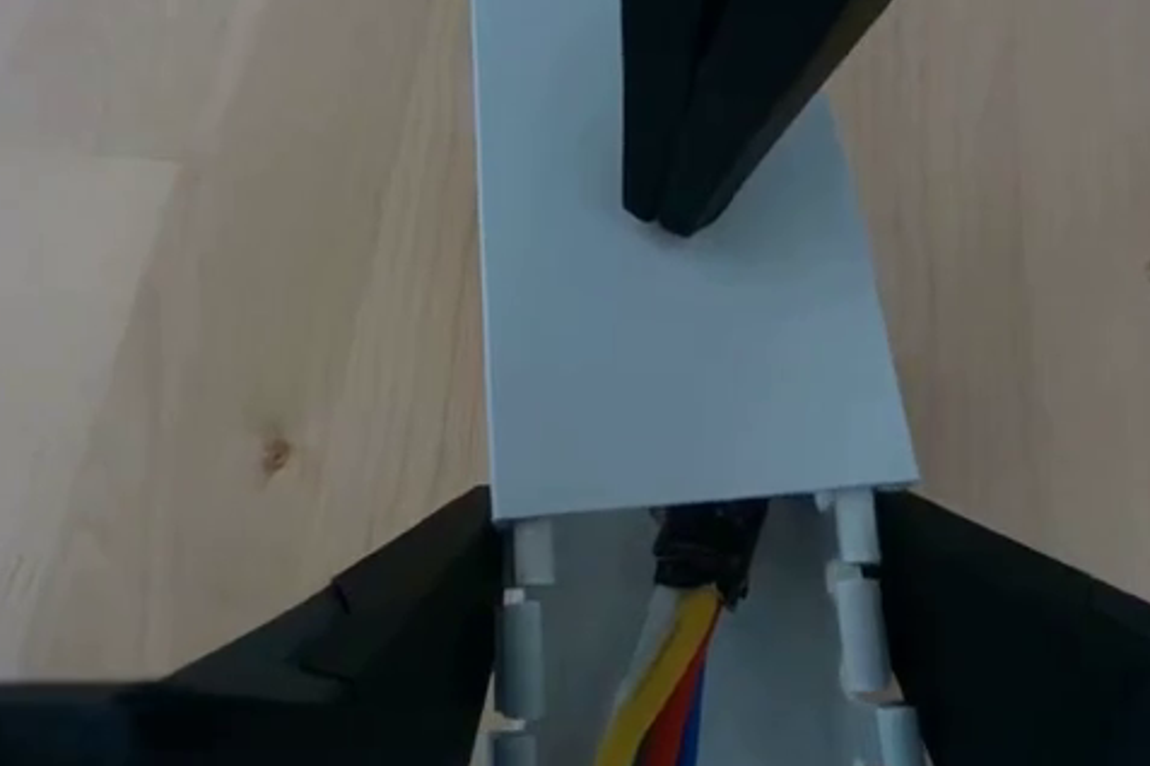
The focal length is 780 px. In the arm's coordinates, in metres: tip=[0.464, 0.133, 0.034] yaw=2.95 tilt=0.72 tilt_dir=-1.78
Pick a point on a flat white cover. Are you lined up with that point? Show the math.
Flat white cover: pixel (678, 328)
Spot straight below the gripper: (695, 516)
Offset right in the picture ≈ -0.003 m
Offset up in the picture ≈ 0.018 m
Picture right, in the arm's axes = (cos(yaw), sin(yaw)) = (cos(2.95), sin(2.95)) = (-0.982, 0.190)
Picture up, in the arm's axes = (-sin(yaw), cos(yaw)) = (-0.190, -0.982)
Move = offset right × picture right + offset up × picture up = -0.003 × (-0.982, 0.190) + 0.018 × (-0.190, -0.982) = (0.000, -0.018) m
Goal = tip + move = (0.464, 0.133) + (0.000, -0.018) = (0.464, 0.115) m
Distance to move = √(0.000² + (-0.018)²) = 0.018 m
Lined up (within 0.02 m)? 0.018 < 0.02, so yes
